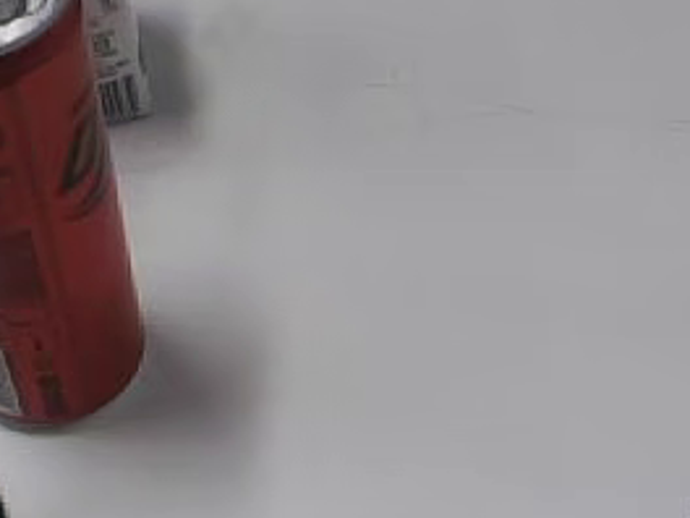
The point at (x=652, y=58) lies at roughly 19 inches from the camera.
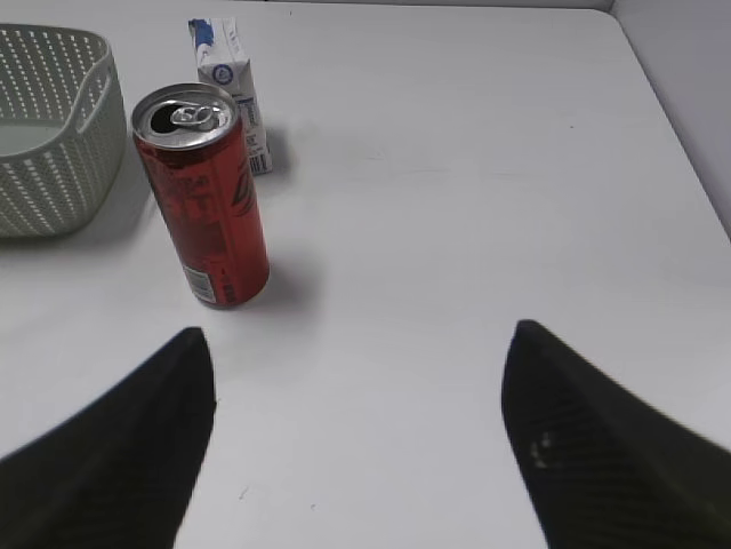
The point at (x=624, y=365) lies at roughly 14 inches from the camera.
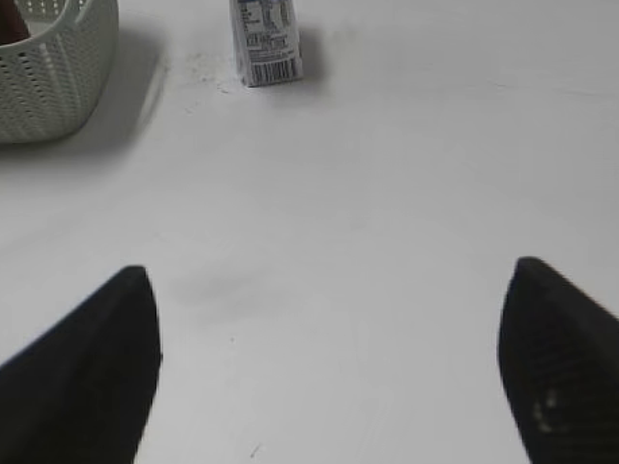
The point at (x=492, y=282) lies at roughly 14 inches from the camera.
